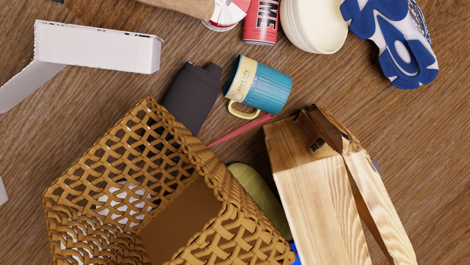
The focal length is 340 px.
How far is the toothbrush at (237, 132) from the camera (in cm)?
67.7
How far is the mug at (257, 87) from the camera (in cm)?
63.9
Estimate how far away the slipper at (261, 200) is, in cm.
68.9
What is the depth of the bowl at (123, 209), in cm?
66.5
